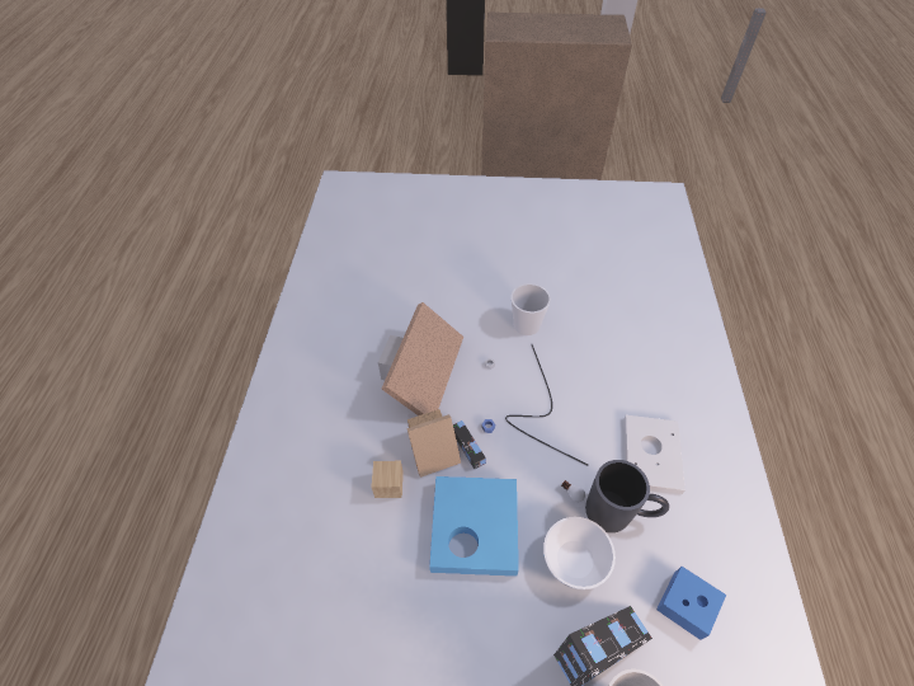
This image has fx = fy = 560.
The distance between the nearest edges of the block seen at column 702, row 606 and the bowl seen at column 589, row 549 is 7 cm.
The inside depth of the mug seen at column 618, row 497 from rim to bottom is 9 cm.
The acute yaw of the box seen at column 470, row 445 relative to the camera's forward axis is 28 deg.
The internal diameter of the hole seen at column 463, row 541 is 4 cm.
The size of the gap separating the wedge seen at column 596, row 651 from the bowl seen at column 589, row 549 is 4 cm.
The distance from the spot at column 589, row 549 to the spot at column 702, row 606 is 15 cm.
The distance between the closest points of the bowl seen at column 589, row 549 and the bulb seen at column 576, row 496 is 4 cm.
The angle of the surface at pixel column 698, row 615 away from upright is 90 deg.
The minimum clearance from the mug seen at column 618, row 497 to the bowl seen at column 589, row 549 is 1 cm.
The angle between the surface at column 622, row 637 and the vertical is 43 deg.
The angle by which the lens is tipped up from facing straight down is 37 deg.
